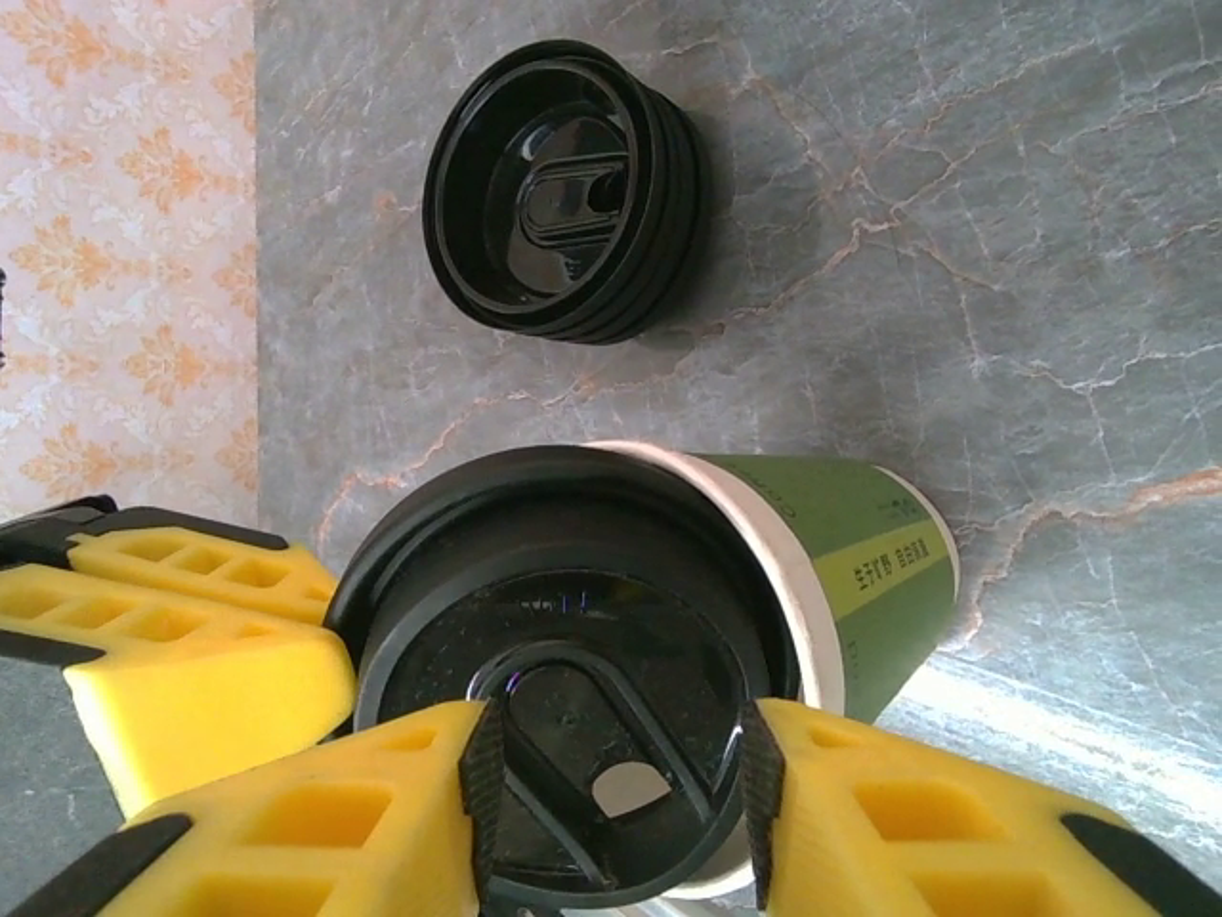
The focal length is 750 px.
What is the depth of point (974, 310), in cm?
20.0
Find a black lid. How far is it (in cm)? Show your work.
Position in the image: (566, 195)
Edges: (490, 326), (635, 78)
Size in the image = √((635 - 490)² + (326 - 78)²) = 287 px
Physical size ≈ 8.7 cm
Depth = focal length · physical size / size in the image = 750 · 8.7 / 287 = 22.7 cm
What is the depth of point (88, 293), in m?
0.517
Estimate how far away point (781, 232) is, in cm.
23.8
